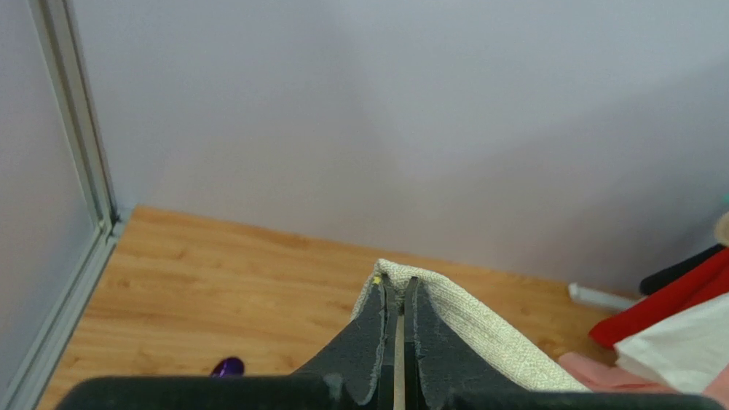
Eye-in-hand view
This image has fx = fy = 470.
I'd like the distance from the camera to the surface at column 334, row 290. In cm, please. Answer in a sentence.

It's about 79.5cm away.

I'm wondering how far the surface at column 587, row 3 is from the surface at column 249, row 234. In cm, please. Answer in a sentence.

It's about 61.2cm.

How far is the surface at column 65, row 293 from where the picture was taken? In cm, please. Answer in a sentence.

It's about 71.4cm away.

